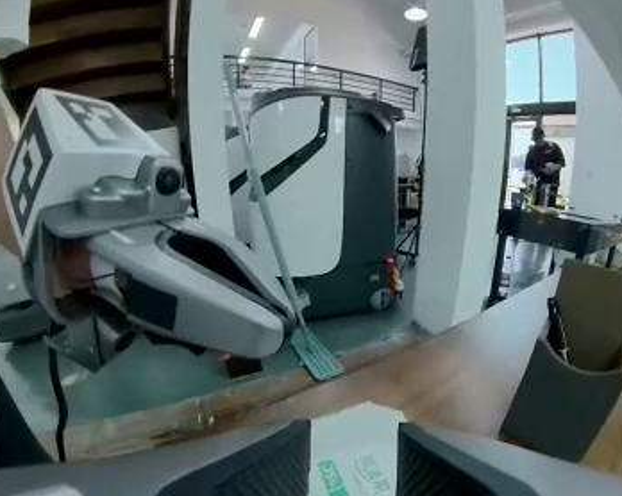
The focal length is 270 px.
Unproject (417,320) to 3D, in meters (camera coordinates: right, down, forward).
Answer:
(0.504, 0.339, 1.179)

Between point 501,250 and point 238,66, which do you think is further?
point 238,66

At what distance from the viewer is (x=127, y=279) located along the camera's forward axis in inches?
4.36

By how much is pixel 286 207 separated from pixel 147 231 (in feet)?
3.27

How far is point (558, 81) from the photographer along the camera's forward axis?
3.75 metres

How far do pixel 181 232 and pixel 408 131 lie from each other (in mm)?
7672

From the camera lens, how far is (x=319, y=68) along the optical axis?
621.2 centimetres

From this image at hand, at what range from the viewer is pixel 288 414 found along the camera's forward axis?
0.24m

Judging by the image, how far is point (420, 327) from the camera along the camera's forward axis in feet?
3.84

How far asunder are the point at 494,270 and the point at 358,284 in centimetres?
79.8

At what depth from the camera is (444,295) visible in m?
1.00

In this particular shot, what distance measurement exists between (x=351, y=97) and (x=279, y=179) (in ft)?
1.52

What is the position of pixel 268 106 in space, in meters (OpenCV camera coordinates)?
(-0.180, -0.582, 1.075)

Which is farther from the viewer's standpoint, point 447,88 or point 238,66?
point 238,66

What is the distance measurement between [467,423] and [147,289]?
27.9 centimetres

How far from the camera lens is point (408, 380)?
0.875 ft

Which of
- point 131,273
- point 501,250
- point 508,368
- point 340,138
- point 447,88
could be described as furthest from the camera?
point 501,250

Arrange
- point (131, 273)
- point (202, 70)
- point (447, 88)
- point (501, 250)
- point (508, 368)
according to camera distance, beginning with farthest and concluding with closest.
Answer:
point (501, 250) > point (447, 88) > point (202, 70) > point (508, 368) > point (131, 273)

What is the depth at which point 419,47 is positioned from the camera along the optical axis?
4.936 ft

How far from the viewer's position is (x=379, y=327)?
1208mm

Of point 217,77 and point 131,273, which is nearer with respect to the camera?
point 131,273

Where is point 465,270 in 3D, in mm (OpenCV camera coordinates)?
(587, 73, 921)

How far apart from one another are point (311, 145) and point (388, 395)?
1.03 meters
